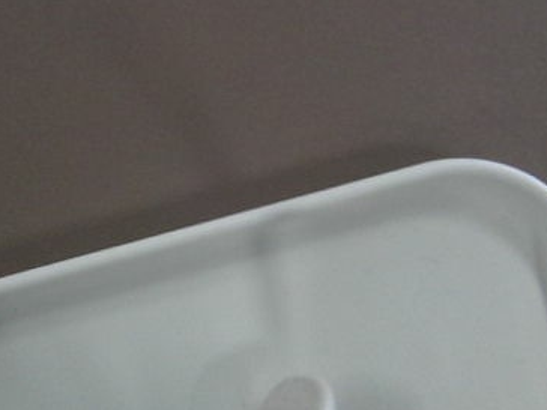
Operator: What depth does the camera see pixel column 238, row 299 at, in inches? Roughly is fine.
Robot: 7 in
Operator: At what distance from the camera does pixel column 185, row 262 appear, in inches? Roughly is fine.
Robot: 7 in
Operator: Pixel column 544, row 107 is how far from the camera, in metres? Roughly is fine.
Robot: 0.17 m
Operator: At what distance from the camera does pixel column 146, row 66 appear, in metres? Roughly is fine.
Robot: 0.17 m
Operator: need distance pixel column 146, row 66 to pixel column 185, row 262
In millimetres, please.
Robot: 48 mm
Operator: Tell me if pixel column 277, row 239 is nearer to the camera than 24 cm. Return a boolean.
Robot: True
